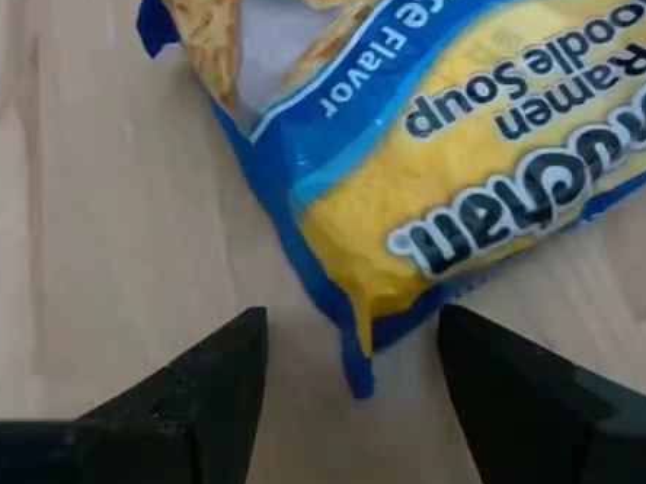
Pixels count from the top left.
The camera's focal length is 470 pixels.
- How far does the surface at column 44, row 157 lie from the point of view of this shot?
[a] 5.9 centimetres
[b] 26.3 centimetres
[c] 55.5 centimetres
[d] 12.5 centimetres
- [d]
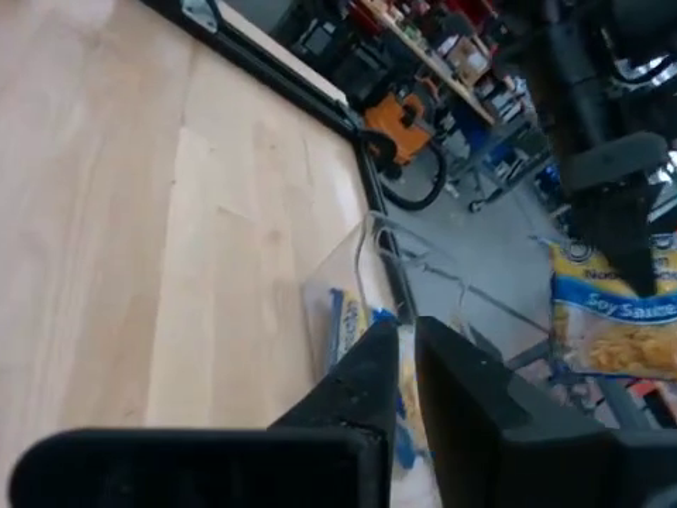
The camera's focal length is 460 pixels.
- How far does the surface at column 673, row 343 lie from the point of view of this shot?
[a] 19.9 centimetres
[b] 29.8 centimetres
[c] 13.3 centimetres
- [b]
